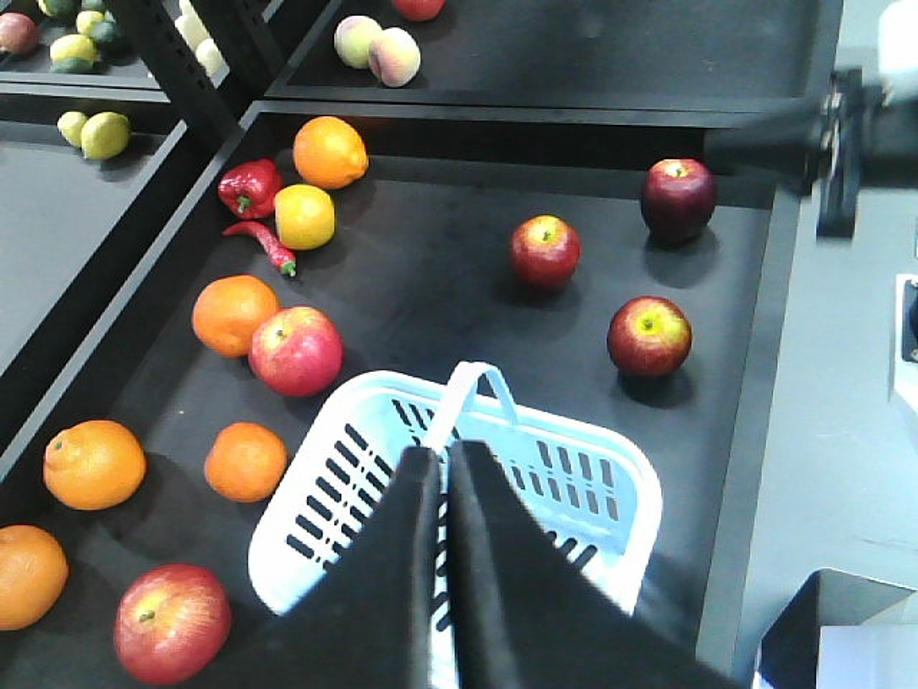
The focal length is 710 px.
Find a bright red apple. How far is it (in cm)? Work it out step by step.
Pixel: (297, 352)
Opposite edges: (266, 384), (329, 321)
Size in the image = sqrt((329 - 266)^2 + (384 - 321)^2) = 89 px
Actual size ≈ 9.1 cm
Depth = focal length * actual size / size in the image = 710 * 9.1 / 89 = 72.6 cm
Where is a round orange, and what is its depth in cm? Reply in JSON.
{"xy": [233, 315], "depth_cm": 78.3}
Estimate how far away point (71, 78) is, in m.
1.186
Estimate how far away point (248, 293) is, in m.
0.797
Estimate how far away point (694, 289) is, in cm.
73.2
